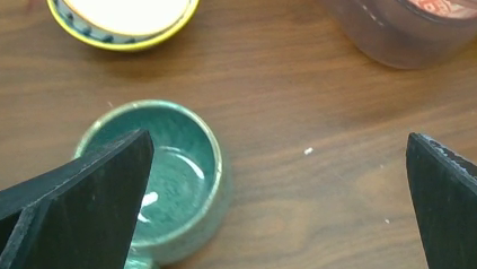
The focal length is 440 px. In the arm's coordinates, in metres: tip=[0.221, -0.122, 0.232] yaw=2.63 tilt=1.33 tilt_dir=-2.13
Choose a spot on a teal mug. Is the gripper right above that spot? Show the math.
Teal mug: pixel (185, 204)
Going straight down, the gripper lands at: (239, 235)
Gap right in the image ≈ -0.044 m
Gap up in the image ≈ 0.020 m
Image right, in the arm's axes = (cos(yaw), sin(yaw)) = (cos(2.63), sin(2.63)) = (-0.872, 0.490)
Image up, in the arm's axes = (-sin(yaw), cos(yaw)) = (-0.490, -0.872)
Move = gap right * image right + gap up * image up = -0.044 * (-0.872, 0.490) + 0.020 * (-0.490, -0.872) = (0.029, -0.039) m
Goal = tip + move = (0.221, -0.122) + (0.029, -0.039) = (0.250, -0.161) m
Distance to move = sqrt(0.029^2 + (-0.039)^2) = 0.049 m
Lined up (within 0.02 m)? 0.049 >= 0.02, so no
